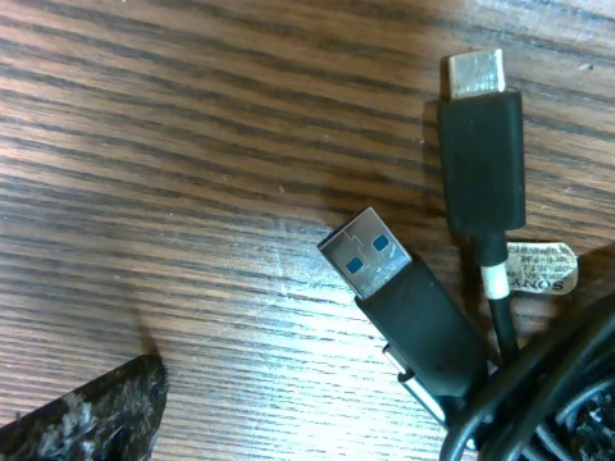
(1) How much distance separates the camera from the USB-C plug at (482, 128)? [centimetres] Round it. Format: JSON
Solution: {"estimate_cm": 7}
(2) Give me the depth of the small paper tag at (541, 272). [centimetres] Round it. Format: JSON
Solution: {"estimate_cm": 8}
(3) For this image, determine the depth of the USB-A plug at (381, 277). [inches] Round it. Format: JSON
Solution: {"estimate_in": 3}
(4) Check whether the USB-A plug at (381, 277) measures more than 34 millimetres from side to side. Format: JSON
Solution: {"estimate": false}
